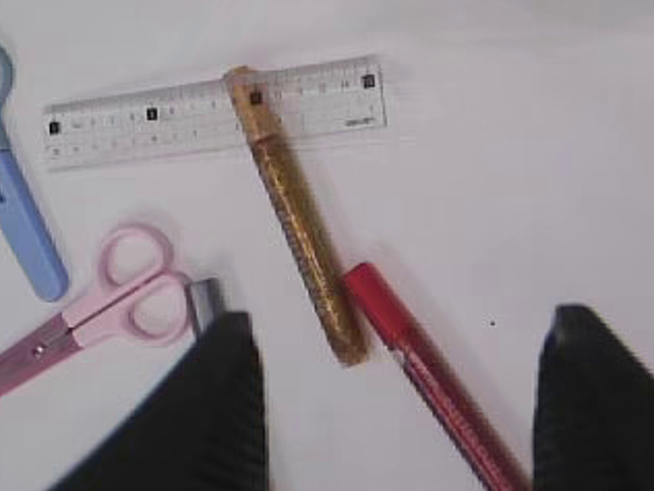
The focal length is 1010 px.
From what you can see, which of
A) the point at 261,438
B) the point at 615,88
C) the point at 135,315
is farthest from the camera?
the point at 135,315

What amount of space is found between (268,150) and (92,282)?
104 mm

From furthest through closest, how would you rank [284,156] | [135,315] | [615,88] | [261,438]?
[135,315]
[284,156]
[615,88]
[261,438]

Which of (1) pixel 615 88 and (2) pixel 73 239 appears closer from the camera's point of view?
(1) pixel 615 88

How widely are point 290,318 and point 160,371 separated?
64 millimetres

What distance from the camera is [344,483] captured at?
0.428 metres

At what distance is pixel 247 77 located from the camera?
0.418m

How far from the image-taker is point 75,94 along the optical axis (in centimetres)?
45.5

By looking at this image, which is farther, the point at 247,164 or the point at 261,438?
the point at 247,164

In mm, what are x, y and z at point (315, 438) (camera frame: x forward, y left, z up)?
(430, 4, -78)

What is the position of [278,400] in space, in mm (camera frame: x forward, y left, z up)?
(434, 20, -63)

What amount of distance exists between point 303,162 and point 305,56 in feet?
0.145

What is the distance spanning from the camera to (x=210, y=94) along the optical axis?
1.403 feet

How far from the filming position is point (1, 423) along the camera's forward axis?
47.6cm

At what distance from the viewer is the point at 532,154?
1.292ft

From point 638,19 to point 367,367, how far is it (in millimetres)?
176

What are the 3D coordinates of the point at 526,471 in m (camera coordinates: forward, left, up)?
(0.405, -0.078, -0.087)

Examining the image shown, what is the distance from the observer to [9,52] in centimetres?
46.4

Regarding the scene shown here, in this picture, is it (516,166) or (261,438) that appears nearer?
(261,438)

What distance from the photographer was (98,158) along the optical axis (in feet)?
1.481

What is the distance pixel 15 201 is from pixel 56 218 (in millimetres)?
20

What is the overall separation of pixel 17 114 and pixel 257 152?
0.402 ft

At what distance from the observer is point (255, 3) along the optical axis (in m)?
0.425
